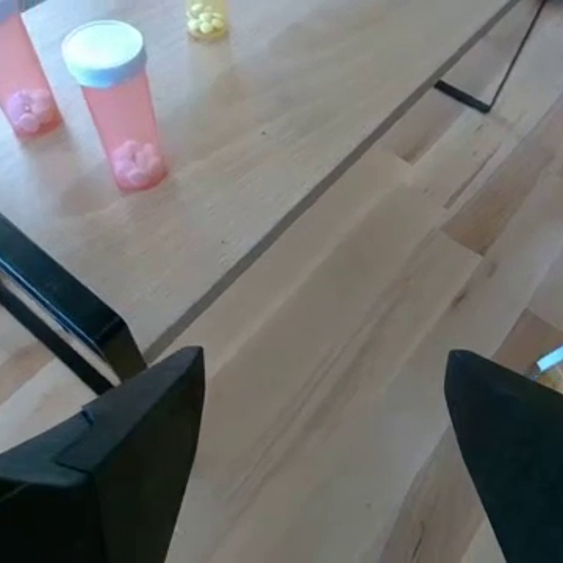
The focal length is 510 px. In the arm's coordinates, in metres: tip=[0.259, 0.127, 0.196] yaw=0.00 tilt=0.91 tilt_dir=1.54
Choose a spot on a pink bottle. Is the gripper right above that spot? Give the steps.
Pink bottle: at (2, 57)
Where the gripper would land: (292, 518)
Gap right in the image ≈ -0.120 m
Gap up in the image ≈ 0.135 m
Image right, in the arm's axes = (cos(yaw), sin(yaw)) = (cos(0.00), sin(0.00)) = (1.000, 0.000)
Image up, in the arm's axes = (-sin(yaw), cos(yaw)) = (0.000, 1.000)
Move = gap right × image right + gap up × image up = -0.120 × (1.000, 0.000) + 0.135 × (0.000, 1.000) = (-0.120, 0.135) m
Target = tip + move = (0.259, 0.127) + (-0.120, 0.135) = (0.139, 0.262) m
Length of the move = √((-0.120)² + 0.135²) = 0.181 m
Lined up (within 0.02 m)? 0.181 ≥ 0.02, so no
